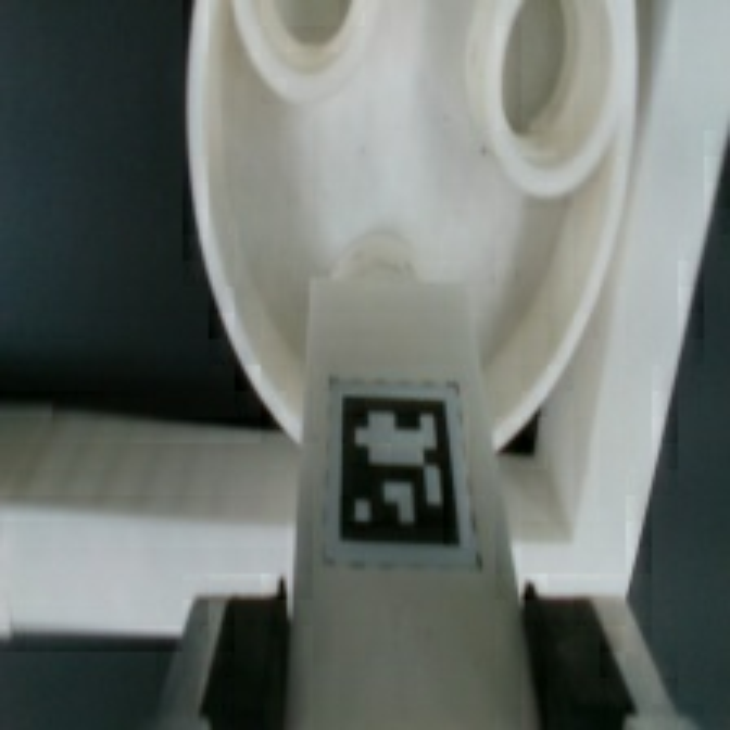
Find the distance between pixel [516, 418] and the camera.
1. 0.03 m 2. 0.14 m 3. 0.31 m 4. 0.06 m
2
Is pixel [27, 154] less than 0.06 m from the camera?
1. No 2. Yes
1
distance from pixel [53, 353] to pixel [112, 461]?
1. 0.03 m 2. 0.04 m
1
Estimate the distance between the camera and pixel [99, 490].
1. 0.30 m 2. 0.66 m 3. 0.14 m
3
Estimate how far from the lens pixel [601, 197] is.
1. 0.13 m 2. 0.22 m 3. 0.08 m 4. 0.36 m
1
How far off is pixel [702, 412] from whoever took this picture?
1. 0.18 m 2. 0.12 m 3. 0.08 m
1
Camera distance of pixel [112, 461]?
1. 0.22 m 2. 0.15 m
2
Camera-to-pixel [53, 353] range?
1. 0.15 m 2. 0.07 m 3. 0.66 m 4. 0.32 m
1
